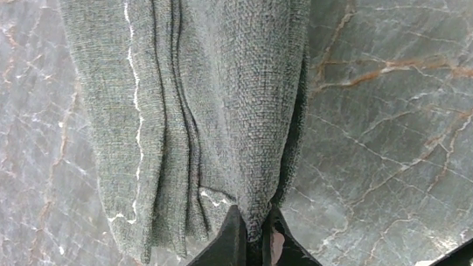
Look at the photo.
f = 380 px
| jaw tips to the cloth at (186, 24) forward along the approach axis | 9.7 cm |
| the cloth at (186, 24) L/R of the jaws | Left |
